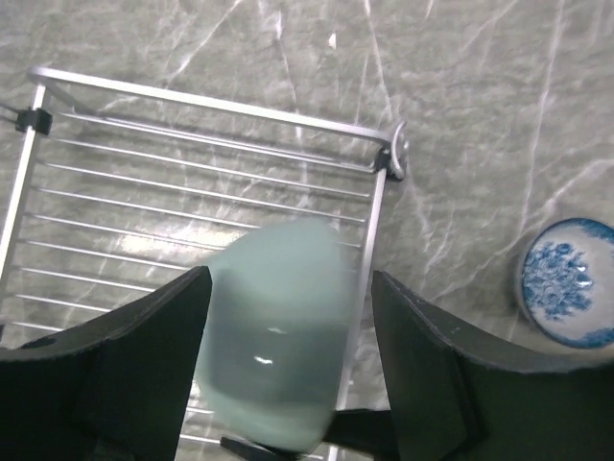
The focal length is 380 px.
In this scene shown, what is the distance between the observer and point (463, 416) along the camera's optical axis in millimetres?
68

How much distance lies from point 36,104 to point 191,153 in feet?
0.434

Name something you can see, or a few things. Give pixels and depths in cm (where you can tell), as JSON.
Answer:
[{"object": "blue-patterned bowl", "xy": [568, 280], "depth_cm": 38.4}, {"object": "table", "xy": [460, 115], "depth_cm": 40.3}, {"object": "dish rack", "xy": [192, 106]}, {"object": "pale green bowl", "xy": [278, 336]}]

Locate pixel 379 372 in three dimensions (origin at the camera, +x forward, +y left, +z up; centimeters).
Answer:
(37.8, -7.4, -14.0)

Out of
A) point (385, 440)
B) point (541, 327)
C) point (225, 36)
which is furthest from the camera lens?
point (225, 36)

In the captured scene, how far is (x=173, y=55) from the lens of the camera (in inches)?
15.31

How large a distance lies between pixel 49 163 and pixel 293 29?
0.938 feet

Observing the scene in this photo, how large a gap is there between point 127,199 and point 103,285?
0.089 meters

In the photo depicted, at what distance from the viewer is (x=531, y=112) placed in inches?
16.05

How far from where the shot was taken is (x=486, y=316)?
38.8 centimetres

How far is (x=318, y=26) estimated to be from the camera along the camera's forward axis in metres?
0.401

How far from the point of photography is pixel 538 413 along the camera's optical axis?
2.00 inches

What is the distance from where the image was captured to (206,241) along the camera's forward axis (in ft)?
1.237

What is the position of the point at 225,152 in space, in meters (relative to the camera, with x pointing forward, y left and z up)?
(0.385, 0.082, 0.083)

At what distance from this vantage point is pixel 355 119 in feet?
1.297

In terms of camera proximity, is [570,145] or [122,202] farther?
[570,145]

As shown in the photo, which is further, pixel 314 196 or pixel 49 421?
pixel 314 196

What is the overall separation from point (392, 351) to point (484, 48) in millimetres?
411
